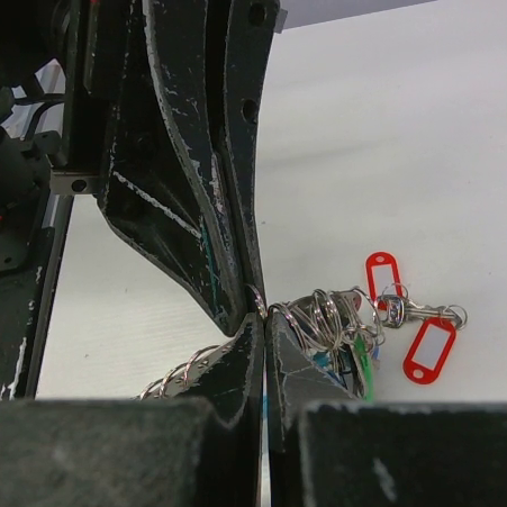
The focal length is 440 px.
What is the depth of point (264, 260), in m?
0.341
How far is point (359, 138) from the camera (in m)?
0.417
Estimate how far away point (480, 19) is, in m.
0.527
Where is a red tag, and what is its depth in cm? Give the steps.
Location: (433, 343)
Edge pixels: (414, 343), (445, 358)
Span in the image = √((445 - 414)² + (358 - 343)²) = 34 px
True span ≈ 2.1 cm
Depth = focal length · true span / span in the image = 440 · 2.1 / 34 = 27.2 cm
